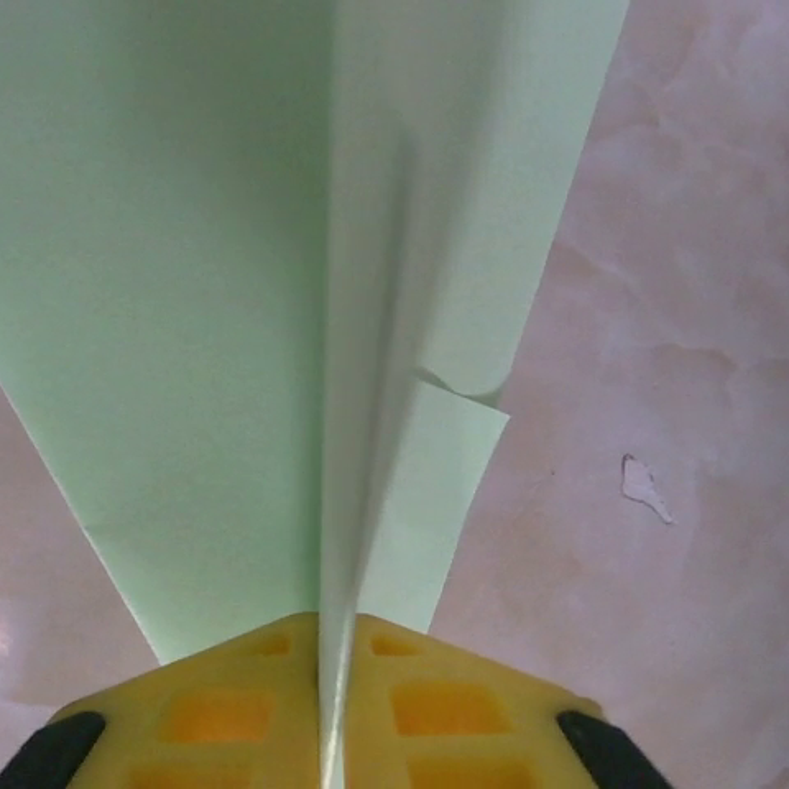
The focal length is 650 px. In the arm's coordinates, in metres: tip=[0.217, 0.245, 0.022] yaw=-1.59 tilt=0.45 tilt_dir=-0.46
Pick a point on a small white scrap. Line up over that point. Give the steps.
Small white scrap: pixel (641, 484)
Where the gripper would land: (314, 609)
Error right in the image ≈ 0.065 m
Error up in the image ≈ 0.018 m
Image right, in the arm's axes = (cos(yaw), sin(yaw)) = (cos(-1.59), sin(-1.59)) = (-0.019, -1.000)
Image up, in the arm's axes = (-sin(yaw), cos(yaw)) = (1.000, -0.019)
Move = error right * image right + error up * image up = 0.065 * (-0.019, -1.000) + 0.018 * (1.000, -0.019) = (0.017, -0.065) m
New position = tip + move = (0.217, 0.245) + (0.017, -0.065) = (0.234, 0.180) m
Distance to move = sqrt(0.017^2 + (-0.065)^2) = 0.067 m
Lined up before moving (within 0.02 m)? 0.067 >= 0.02, so no
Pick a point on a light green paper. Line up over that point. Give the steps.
Light green paper: pixel (183, 296)
Where the gripper would land: (314, 609)
Error right in the image ≈ -0.020 m
Error up in the image ≈ 0.052 m
Image right, in the arm's axes = (cos(yaw), sin(yaw)) = (cos(-1.59), sin(-1.59)) = (-0.019, -1.000)
Image up, in the arm's axes = (-sin(yaw), cos(yaw)) = (1.000, -0.019)
Move = error right * image right + error up * image up = -0.020 * (-0.019, -1.000) + 0.052 * (1.000, -0.019) = (0.052, 0.019) m
New position = tip + move = (0.217, 0.245) + (0.052, 0.019) = (0.269, 0.264) m
Distance to move = sqrt(0.052^2 + 0.019^2) = 0.055 m
Lined up before moving (within 0.02 m)? 0.055 >= 0.02, so no
